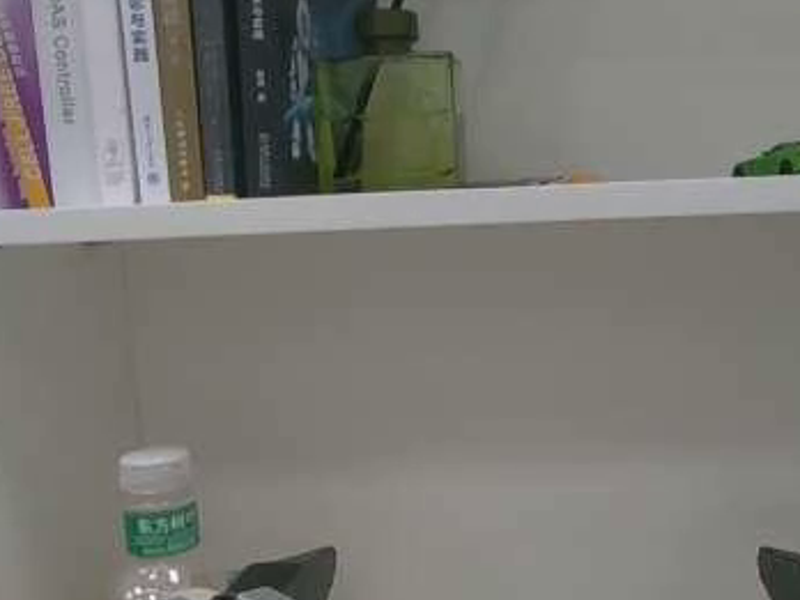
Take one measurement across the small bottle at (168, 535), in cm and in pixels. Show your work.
Real size ≈ 4.2 cm
Edge pixels: (124, 533), (199, 537)
Size in the image = √((199 - 124)² + (537 - 533)²) = 75 px
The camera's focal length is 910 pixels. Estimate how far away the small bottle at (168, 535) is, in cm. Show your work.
Distance from the camera = focal length · real size / size in the image = 910 · 4.2 / 75 = 51.0 cm
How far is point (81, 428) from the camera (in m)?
0.638
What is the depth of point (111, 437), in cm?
68.1
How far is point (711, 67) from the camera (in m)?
0.678
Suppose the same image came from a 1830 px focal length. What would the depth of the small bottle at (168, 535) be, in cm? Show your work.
Distance from the camera = focal length · real size / size in the image = 1830 · 4.2 / 75 = 102.5 cm
